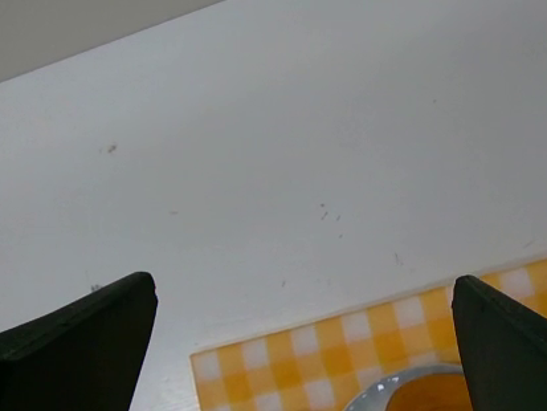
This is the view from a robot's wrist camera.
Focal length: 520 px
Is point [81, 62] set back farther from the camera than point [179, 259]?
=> Yes
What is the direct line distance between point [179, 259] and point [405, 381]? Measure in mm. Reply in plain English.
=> Approximately 267 millimeters.
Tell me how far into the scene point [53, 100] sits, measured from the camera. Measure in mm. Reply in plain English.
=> Depth: 673 millimeters.
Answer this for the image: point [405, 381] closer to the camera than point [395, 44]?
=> Yes
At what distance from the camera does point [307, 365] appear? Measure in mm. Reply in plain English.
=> I'd estimate 478 millimeters.
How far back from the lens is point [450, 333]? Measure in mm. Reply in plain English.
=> Approximately 443 millimeters.
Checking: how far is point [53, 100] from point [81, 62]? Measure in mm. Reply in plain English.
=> Best guess: 58 millimeters.
